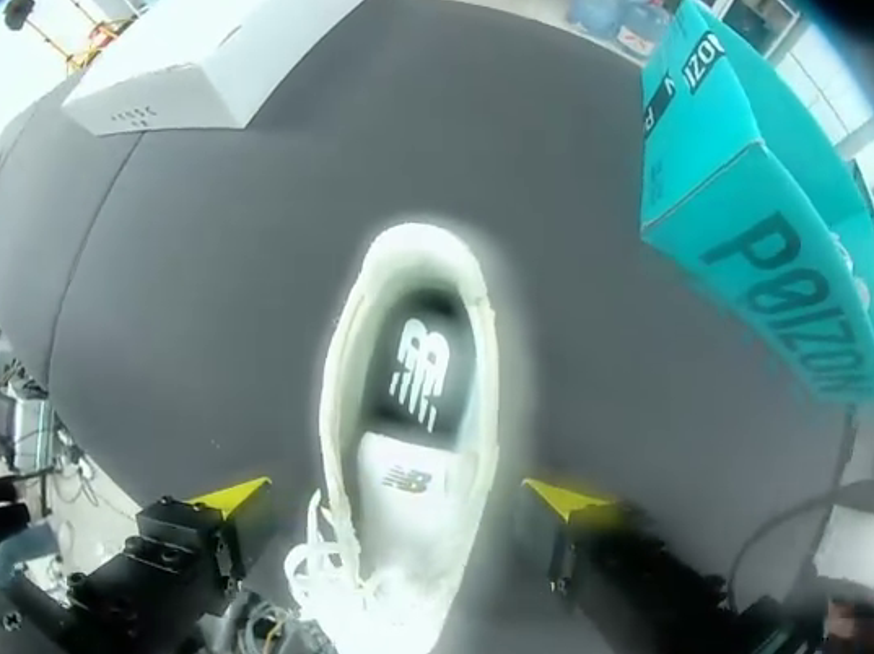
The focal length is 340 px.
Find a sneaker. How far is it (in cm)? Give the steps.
Position in the image: (406, 451)
Endpoints: (319, 433), (495, 468)
Apparent size = sqrt((495 - 319)^2 + (468 - 433)^2) = 179 px
Actual size ≈ 7.6 cm
Depth = focal length * actual size / apparent size = 340 * 7.6 / 179 = 14.4 cm
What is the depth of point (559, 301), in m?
0.228
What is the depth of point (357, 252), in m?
0.242
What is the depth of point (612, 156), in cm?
23.0
